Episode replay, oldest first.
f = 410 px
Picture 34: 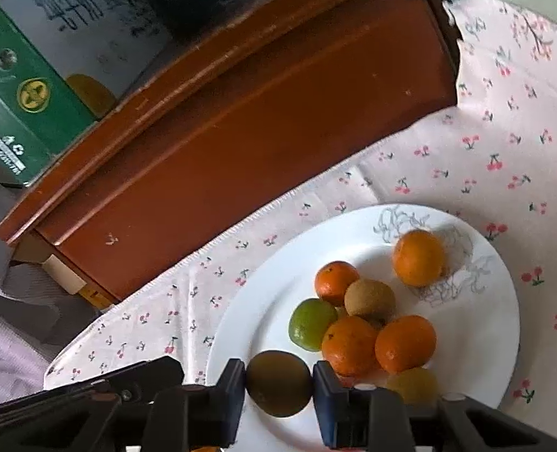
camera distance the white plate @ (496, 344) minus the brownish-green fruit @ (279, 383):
4.8 cm
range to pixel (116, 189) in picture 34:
35.8 cm
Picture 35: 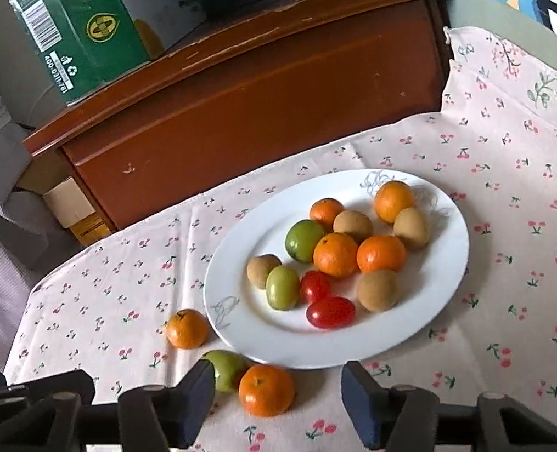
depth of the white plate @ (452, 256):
25.6 cm
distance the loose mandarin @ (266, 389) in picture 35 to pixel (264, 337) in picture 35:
4.8 cm
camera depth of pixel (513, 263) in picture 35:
24.5 cm
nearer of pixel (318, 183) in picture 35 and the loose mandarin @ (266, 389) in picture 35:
The loose mandarin @ (266, 389) in picture 35
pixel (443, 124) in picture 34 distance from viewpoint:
32.6 cm
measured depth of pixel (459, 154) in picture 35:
36.3 cm
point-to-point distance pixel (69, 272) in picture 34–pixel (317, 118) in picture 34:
43.1 cm
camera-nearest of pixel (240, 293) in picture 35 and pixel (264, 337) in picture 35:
Pixel (264, 337) in picture 35
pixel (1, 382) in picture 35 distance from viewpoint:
17.6 cm
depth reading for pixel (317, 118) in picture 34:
34.8 cm
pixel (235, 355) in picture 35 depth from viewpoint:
25.0 cm
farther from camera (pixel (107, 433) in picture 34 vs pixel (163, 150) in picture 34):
Pixel (163, 150) in picture 34
